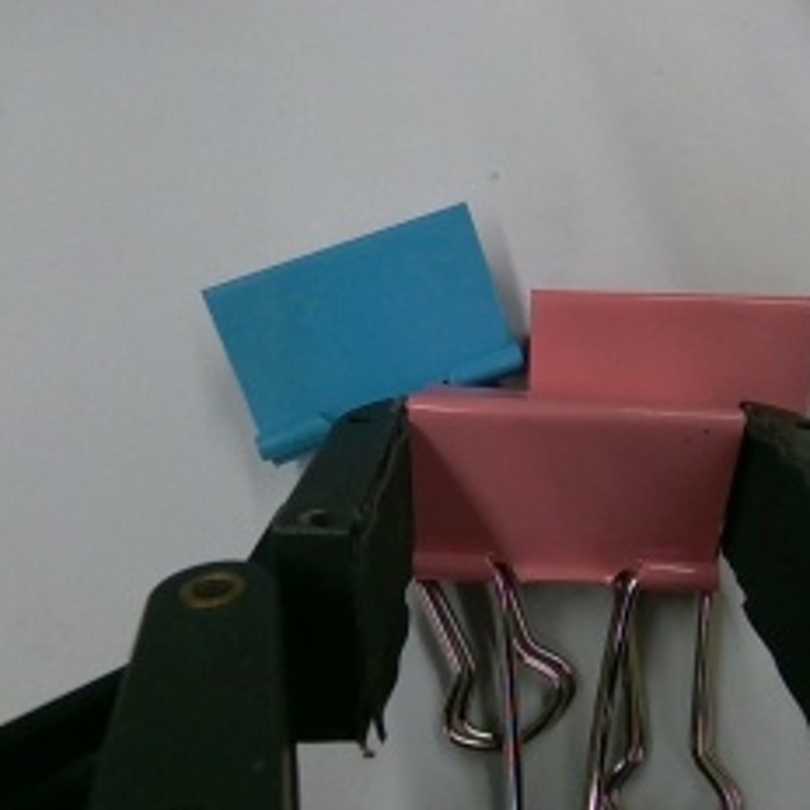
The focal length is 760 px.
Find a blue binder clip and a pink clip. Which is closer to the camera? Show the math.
Blue binder clip: at (368, 322), depth ≈ 11.0 cm
Pink clip: at (567, 490), depth ≈ 8.4 cm
Compare the depths: 8.4 < 11.0
Answer: pink clip
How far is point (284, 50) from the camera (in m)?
0.15
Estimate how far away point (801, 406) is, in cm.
9.3
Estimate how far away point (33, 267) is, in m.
0.13
